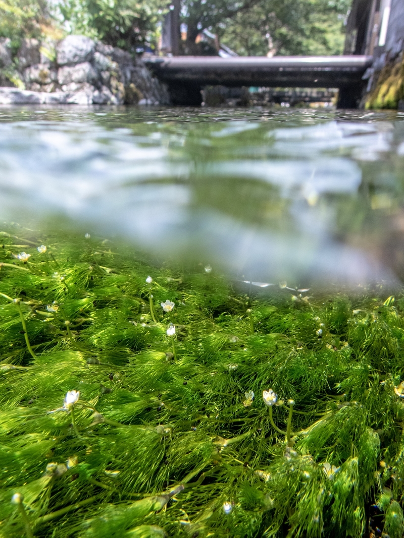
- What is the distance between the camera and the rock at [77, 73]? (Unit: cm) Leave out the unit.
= 464.3
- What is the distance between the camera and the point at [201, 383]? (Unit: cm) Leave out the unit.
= 115.3
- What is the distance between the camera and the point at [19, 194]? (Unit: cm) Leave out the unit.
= 113.7
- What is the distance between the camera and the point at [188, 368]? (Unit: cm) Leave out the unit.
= 116.4
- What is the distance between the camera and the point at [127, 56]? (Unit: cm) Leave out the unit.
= 517.1
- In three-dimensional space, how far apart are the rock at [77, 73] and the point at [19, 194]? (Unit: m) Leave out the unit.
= 4.266
